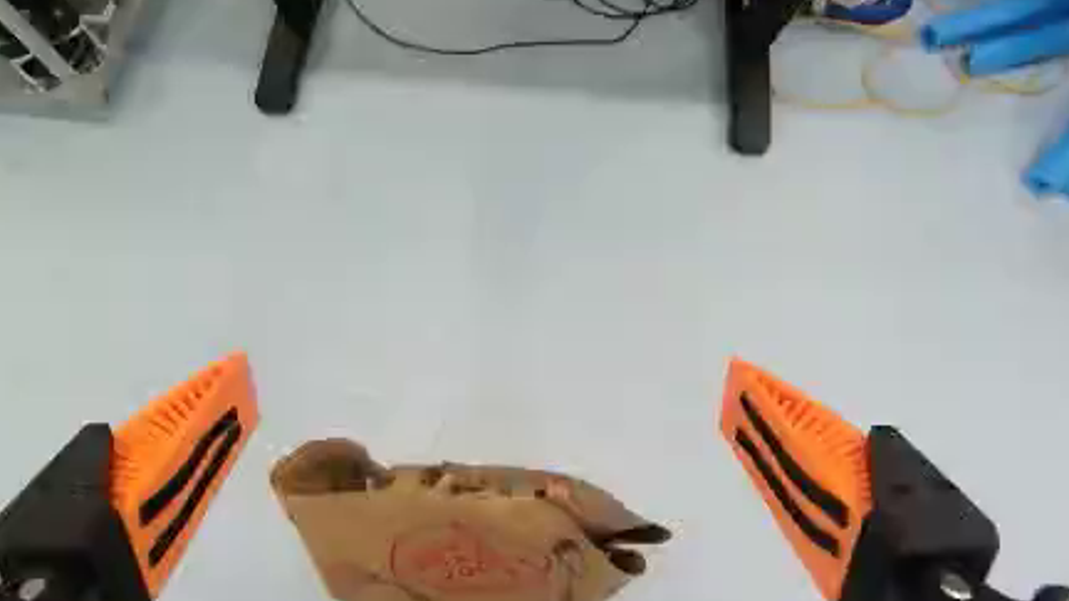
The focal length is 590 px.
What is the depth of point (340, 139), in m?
1.074
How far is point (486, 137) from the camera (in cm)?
107.3
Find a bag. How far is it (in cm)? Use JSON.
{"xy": [461, 552], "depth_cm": 61.2}
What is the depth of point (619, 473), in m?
0.857
